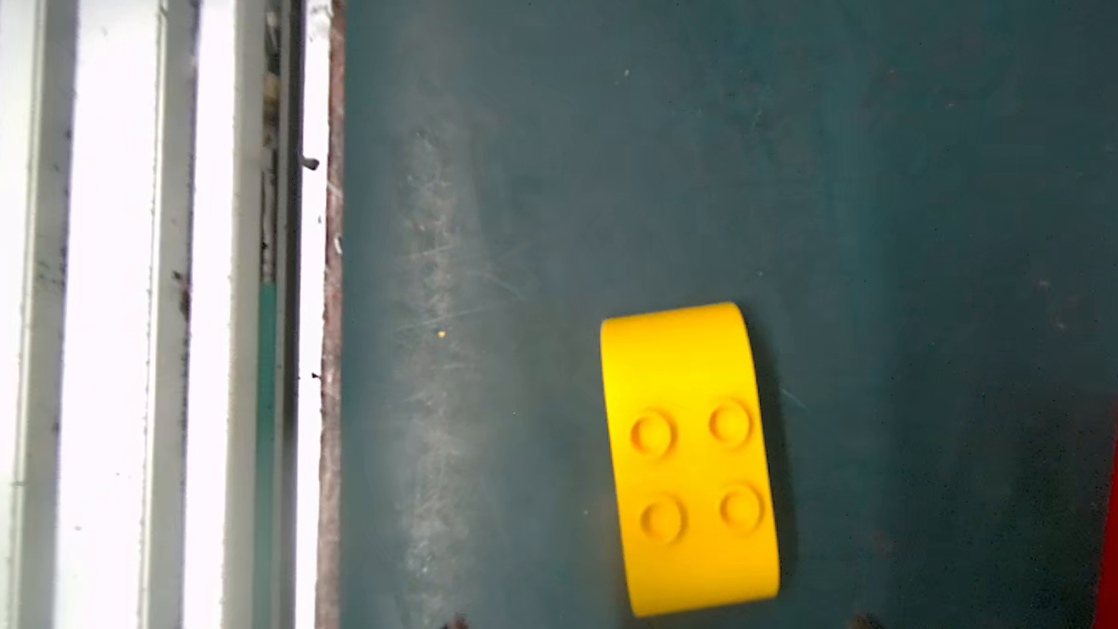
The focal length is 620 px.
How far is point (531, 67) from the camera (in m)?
0.161
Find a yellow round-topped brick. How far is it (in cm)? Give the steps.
Location: (691, 458)
Edge pixels: (613, 468), (766, 450)
Size in pixels = sqrt((766 - 613)**2 + (468 - 450)**2) = 154 px
Real size ~ 3.3 cm
Distance = focal length * real size / size in pixels = 620 * 3.3 / 154 = 13.3 cm
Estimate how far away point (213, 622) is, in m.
0.148
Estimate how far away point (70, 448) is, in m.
0.151
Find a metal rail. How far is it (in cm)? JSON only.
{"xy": [124, 337], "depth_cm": 15.2}
